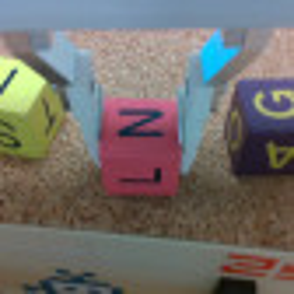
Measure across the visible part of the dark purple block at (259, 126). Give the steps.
Actual size ~ 4.3 cm
Opposite edges: (259, 82), (259, 173)
Size in pixels = 173 - 82 = 91 px
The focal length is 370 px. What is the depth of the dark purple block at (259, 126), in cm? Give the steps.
Distance = focal length * actual size / size in pixels = 370 * 4.3 / 91 = 17.5 cm
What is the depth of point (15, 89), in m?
0.173
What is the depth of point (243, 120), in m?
0.167
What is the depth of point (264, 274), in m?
0.193
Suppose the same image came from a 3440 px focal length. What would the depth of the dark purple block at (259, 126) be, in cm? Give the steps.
Distance = focal length * actual size / size in pixels = 3440 * 4.3 / 91 = 162.5 cm
